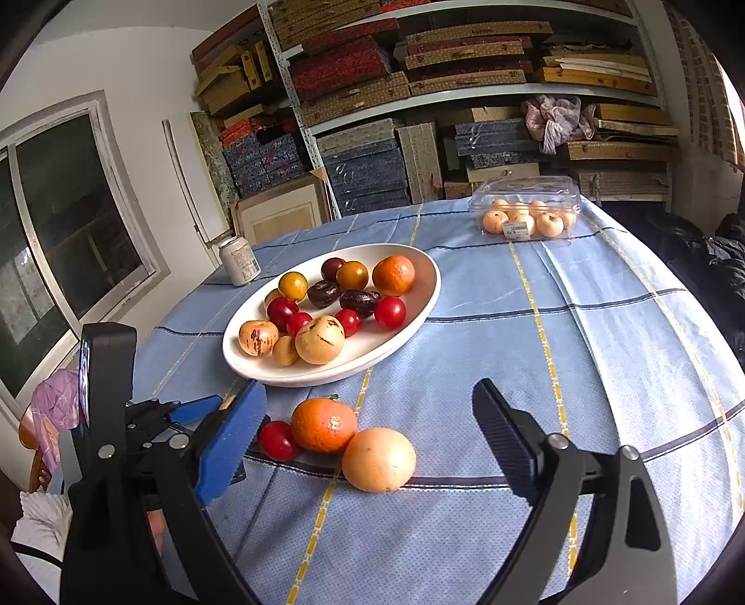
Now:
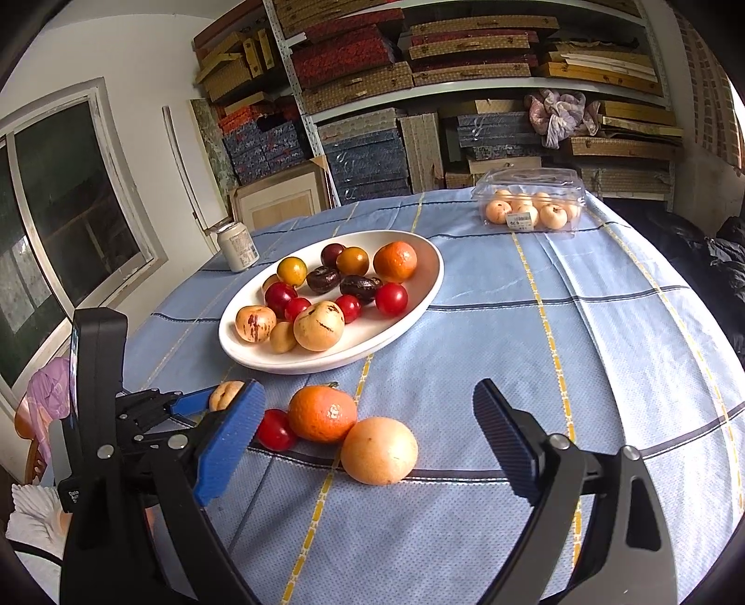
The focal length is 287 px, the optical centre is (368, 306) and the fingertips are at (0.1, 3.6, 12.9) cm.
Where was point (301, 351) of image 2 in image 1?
[303, 364]
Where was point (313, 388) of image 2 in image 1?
[314, 401]
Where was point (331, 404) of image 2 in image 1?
[332, 415]
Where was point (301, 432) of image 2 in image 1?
[304, 443]
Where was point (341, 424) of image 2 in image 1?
[342, 435]
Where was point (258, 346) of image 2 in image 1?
[261, 360]
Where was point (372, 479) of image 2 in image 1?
[372, 487]
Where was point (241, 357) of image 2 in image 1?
[245, 371]
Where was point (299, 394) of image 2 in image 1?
[301, 406]
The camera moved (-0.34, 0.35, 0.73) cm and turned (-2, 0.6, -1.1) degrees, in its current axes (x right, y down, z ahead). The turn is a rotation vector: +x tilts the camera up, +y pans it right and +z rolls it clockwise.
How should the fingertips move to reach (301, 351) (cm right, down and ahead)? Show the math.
Same point in image 1: (303, 364)
Lens distortion: small
With the camera's turn undone = (303, 364) rotated by (2, -0.6, 1.1) degrees = (299, 352)
Parallax in x = 299 − 301 = -2 px, too small to triangulate
Depth ≈ 26.2 cm
Right of the camera = (x − centre x) × depth / focal length = (301 − 368) × 26.2 / 287 = -6.1 cm
Down from the camera = (y − centre y) × depth / focal length = (351 − 306) × 26.2 / 287 = 4.1 cm
Offset = (right, down, depth) − fingertips = (-6.1, 4.1, 26.2) − (0.1, 3.6, 12.9) = (-6.2, 0.5, 13.3) cm
If I closed now, would that point be between the fingertips? no
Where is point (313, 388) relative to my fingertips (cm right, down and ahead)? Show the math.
Same point in image 1: (314, 401)
Lens distortion: small
With the camera's turn undone = (314, 401) rotated by (2, -0.6, 1.1) degrees = (310, 389)
Parallax in x = 310 − 313 = -3 px, too small to triangulate
Depth ≈ 17.9 cm
Right of the camera ≈ -3.6 cm
Down from the camera ≈ 5.4 cm
Offset = (right, down, depth) − fingertips = (-3.6, 5.4, 17.9) − (0.1, 3.6, 12.9) = (-3.7, 1.8, 5.0) cm
If I closed now, would that point be between the fingertips? no
